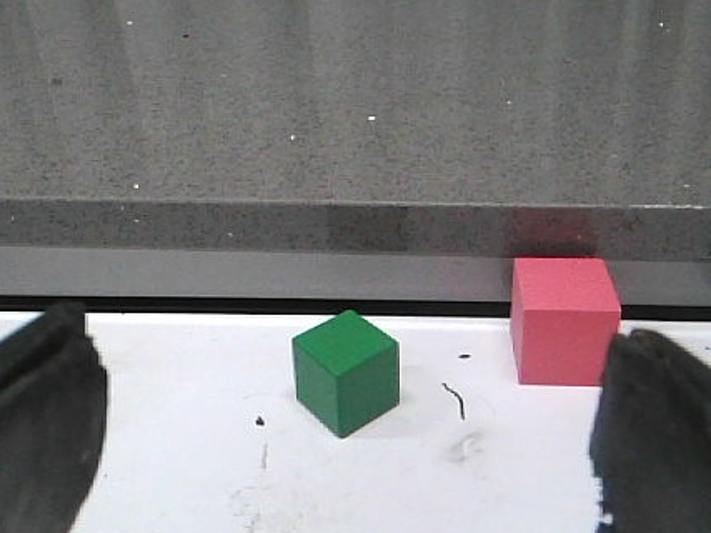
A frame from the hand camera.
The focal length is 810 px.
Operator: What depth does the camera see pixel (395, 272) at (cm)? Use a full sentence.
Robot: The range from the camera to pixel (395, 272) is 59.4 cm.
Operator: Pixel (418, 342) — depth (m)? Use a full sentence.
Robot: From where the picture was taken, pixel (418, 342) is about 0.585 m away.
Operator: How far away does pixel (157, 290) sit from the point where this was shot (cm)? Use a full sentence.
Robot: In camera coordinates, pixel (157, 290) has a depth of 62.3 cm.
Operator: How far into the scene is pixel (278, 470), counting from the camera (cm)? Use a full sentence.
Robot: From the lens, pixel (278, 470) is about 49.1 cm away.
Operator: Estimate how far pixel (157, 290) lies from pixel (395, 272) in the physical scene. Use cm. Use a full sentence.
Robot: A string stretched from pixel (395, 272) to pixel (157, 290) would measure 18.1 cm.
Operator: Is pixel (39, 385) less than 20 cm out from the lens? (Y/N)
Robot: Y.
